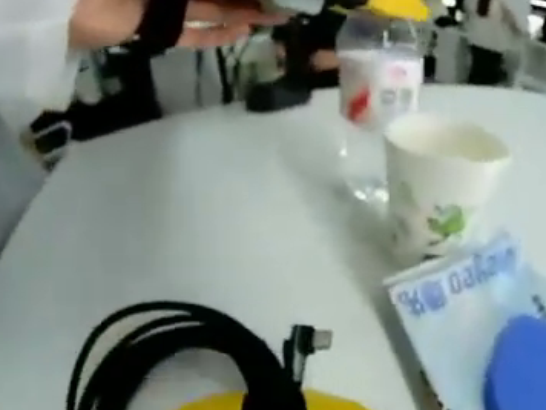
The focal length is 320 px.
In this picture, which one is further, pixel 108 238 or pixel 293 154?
pixel 293 154

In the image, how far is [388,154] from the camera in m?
0.170

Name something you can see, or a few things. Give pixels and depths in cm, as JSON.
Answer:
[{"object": "table", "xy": [172, 224], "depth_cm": 25.0}]

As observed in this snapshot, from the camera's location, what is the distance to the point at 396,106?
20.1cm

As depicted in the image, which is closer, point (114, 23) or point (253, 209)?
point (114, 23)

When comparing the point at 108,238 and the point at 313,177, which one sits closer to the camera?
the point at 108,238

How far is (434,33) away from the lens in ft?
11.321

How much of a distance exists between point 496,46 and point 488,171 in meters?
3.475

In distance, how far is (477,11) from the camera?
7.700 ft

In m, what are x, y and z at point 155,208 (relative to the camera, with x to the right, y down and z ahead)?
(-0.103, 0.001, 0.275)

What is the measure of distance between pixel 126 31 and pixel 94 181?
0.799ft

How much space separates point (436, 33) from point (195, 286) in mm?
4558

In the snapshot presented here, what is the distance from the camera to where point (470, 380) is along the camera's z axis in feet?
0.369

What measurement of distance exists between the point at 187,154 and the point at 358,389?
311 millimetres

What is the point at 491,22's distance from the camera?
2.278m

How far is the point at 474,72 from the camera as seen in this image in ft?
9.058

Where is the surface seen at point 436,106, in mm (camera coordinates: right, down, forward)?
(261, -165, 463)

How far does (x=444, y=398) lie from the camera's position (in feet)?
0.343
